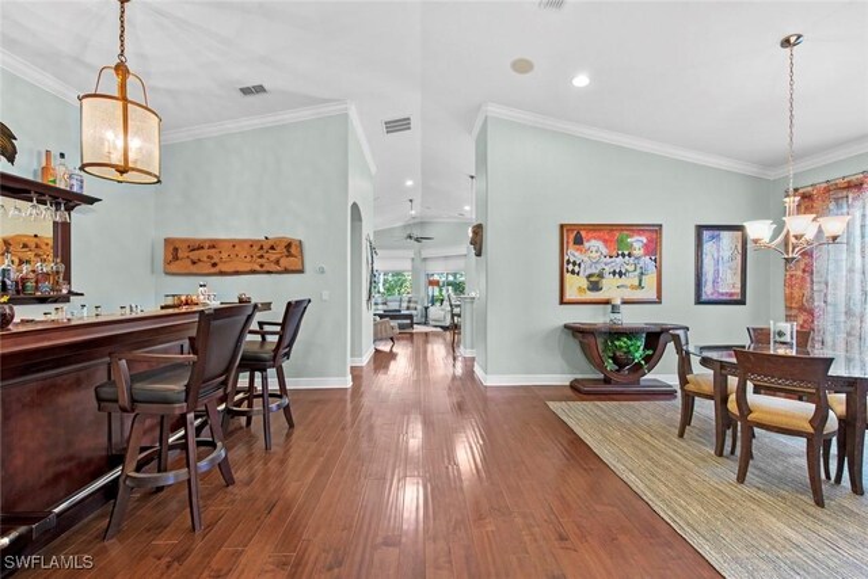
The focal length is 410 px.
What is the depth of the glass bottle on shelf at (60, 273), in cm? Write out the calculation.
Endpoints: (58, 257), (63, 293)
Actual size ~ 31.0 cm
Size in the image = sqrt((63 - 58)**2 + (293 - 257)**2) = 36 px
Depth = focal length * actual size / size in the image = 410 * 31.0 / 36 = 353.1 cm
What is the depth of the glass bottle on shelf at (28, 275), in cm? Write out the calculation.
Endpoints: (27, 260), (27, 295)
Actual size ~ 28.2 cm
Size in the image = 295 - 260 = 35 px
Depth = focal length * actual size / size in the image = 410 * 28.2 / 35 = 330.3 cm
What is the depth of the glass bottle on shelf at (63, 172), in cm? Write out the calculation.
Endpoints: (62, 152), (62, 188)
Actual size ~ 31.5 cm
Size in the image = 188 - 152 = 36 px
Depth = focal length * actual size / size in the image = 410 * 31.5 / 36 = 358.8 cm
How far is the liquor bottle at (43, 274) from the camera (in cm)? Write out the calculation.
Endpoints: (42, 257), (43, 294)
Actual size ~ 30.1 cm
Size in the image = sqrt((43 - 42)**2 + (294 - 257)**2) = 37 px
Depth = focal length * actual size / size in the image = 410 * 30.1 / 37 = 333.5 cm
